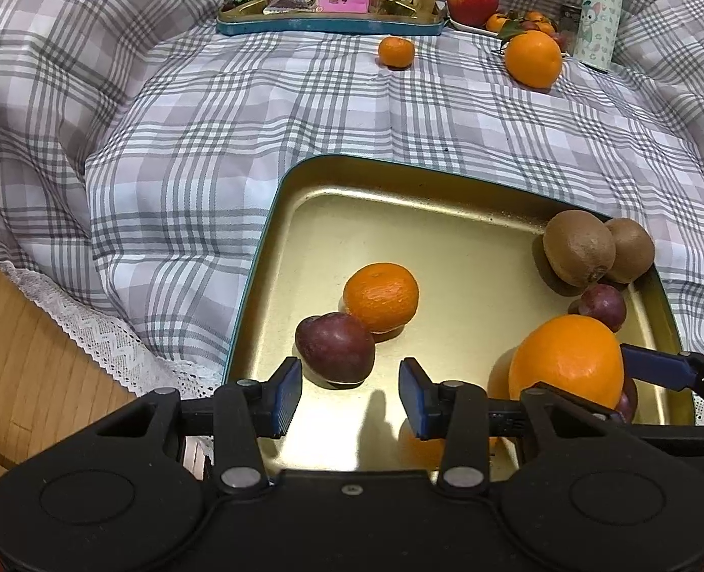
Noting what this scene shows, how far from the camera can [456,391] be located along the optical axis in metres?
0.103

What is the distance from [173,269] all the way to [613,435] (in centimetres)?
28.4

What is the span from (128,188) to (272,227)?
0.148 meters

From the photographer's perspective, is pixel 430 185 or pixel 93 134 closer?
pixel 430 185

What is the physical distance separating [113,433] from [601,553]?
0.100 meters

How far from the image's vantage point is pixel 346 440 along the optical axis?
0.644 feet

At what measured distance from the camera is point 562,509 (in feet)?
0.154

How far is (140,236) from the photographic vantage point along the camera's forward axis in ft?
0.916

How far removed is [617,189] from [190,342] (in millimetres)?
382

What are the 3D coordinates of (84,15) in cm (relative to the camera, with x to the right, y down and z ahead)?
(-27.0, -26.9, 22.9)

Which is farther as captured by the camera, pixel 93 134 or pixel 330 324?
pixel 93 134

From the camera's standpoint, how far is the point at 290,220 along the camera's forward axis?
0.257m

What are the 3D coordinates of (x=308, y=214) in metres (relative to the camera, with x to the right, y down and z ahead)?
(-0.031, -0.050, 0.262)

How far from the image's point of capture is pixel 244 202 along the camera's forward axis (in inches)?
10.30

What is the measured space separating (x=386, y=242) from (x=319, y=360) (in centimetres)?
10.7

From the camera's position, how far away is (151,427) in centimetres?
7.2

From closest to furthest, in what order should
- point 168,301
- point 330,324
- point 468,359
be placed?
point 330,324 < point 468,359 < point 168,301

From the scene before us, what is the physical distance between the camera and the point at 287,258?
0.243 meters

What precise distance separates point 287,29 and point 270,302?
1.229ft

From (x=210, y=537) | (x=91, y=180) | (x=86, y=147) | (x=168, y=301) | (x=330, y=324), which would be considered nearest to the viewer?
(x=210, y=537)

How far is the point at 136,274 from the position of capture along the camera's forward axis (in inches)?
10.49

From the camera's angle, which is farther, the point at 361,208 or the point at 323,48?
the point at 323,48

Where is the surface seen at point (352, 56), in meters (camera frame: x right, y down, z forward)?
(0.001, -0.253, 0.360)
